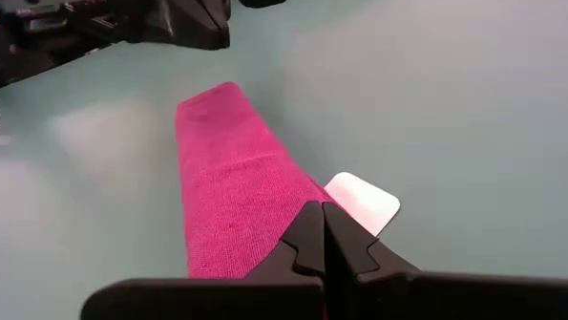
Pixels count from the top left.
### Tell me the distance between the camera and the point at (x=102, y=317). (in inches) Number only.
1.4

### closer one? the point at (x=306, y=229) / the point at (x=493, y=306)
point at (x=493, y=306)

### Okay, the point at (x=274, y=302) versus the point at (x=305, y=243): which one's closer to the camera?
point at (x=274, y=302)

